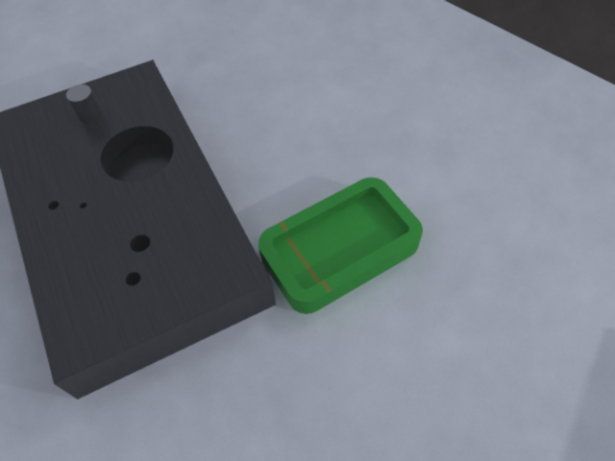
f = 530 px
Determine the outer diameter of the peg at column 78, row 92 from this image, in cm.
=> 1.4 centimeters
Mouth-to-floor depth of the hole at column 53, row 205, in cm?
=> 0.4 centimeters
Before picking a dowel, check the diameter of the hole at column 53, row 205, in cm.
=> 0.6 centimeters
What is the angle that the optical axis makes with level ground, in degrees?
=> 58 degrees
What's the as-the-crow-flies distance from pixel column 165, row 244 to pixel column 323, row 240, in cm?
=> 8.7 centimeters
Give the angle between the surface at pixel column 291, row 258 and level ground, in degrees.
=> 0 degrees
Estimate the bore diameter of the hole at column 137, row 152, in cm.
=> 4.3 centimeters
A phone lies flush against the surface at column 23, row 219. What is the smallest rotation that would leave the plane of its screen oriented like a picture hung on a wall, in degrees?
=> 90 degrees
